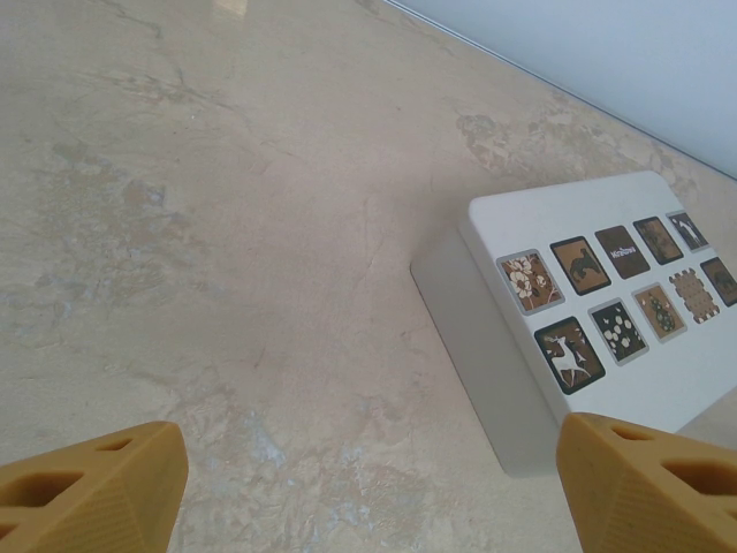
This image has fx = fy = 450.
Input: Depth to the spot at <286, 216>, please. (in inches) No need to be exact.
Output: Its depth is about 13 inches.
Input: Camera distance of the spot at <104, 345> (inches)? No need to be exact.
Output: I'd estimate 10 inches.
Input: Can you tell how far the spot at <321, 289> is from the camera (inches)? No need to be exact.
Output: The spot at <321, 289> sits about 12 inches away.
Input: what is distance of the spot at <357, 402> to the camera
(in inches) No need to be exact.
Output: Around 11 inches.
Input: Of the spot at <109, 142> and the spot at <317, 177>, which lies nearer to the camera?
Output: It looks like the spot at <109, 142> is nearer.
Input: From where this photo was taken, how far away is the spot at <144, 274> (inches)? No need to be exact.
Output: That's 11 inches.
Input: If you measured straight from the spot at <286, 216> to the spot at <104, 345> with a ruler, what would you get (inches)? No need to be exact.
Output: ~6 inches
